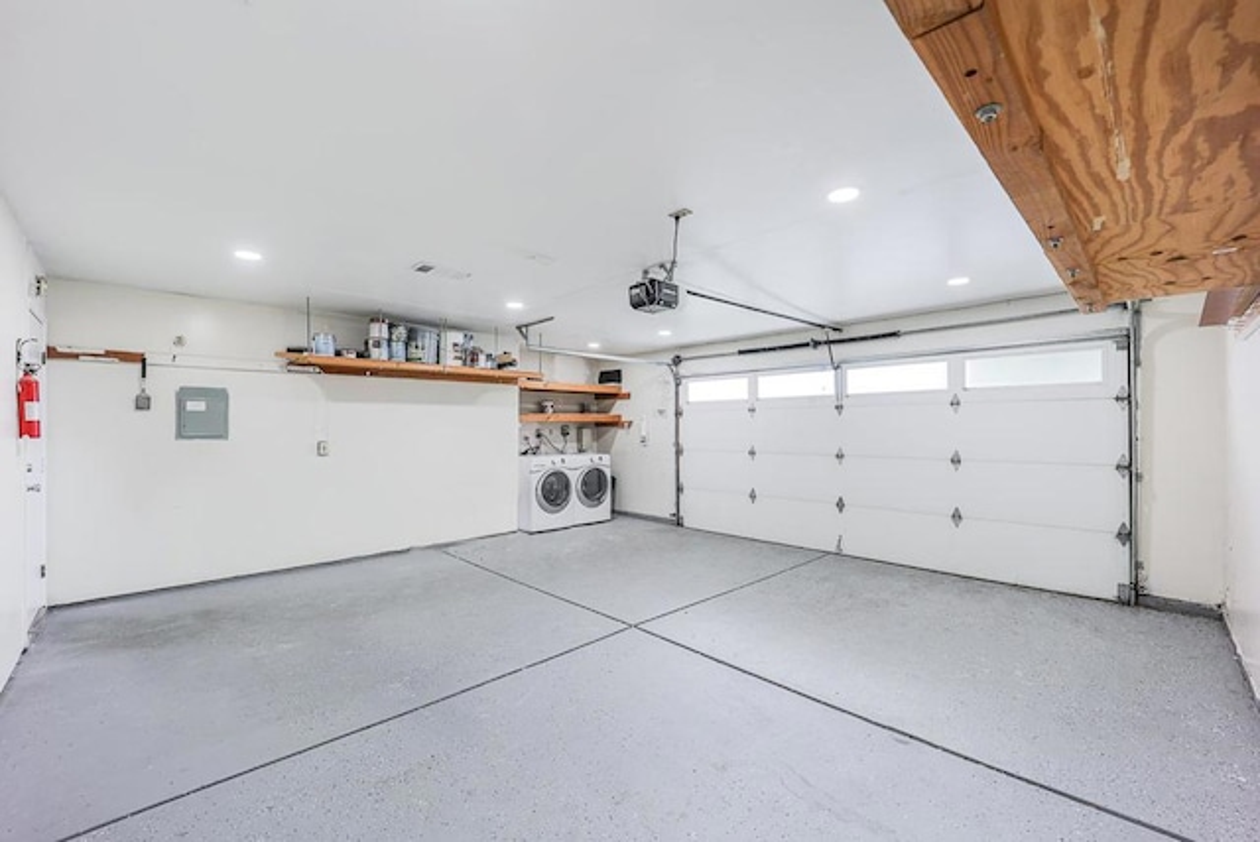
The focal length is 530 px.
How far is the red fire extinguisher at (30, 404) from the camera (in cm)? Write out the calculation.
Endpoints: (26, 369), (29, 439)
Physical size ~ 37.2 cm
Apparent size = sqrt((29 - 26)**2 + (439 - 369)**2) = 70 px
Depth = focal length * physical size / apparent size = 530 * 37.2 / 70 = 281.7 cm
